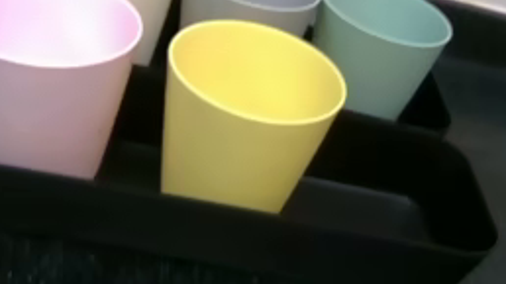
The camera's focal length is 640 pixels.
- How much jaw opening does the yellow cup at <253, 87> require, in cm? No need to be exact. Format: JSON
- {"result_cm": 7}
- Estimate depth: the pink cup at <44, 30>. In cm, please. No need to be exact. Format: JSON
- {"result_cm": 30}
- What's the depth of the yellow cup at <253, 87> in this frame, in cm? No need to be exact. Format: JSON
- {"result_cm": 33}
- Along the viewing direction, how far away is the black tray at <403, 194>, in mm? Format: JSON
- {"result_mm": 389}
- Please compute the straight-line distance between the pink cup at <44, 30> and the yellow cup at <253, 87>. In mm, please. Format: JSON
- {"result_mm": 107}
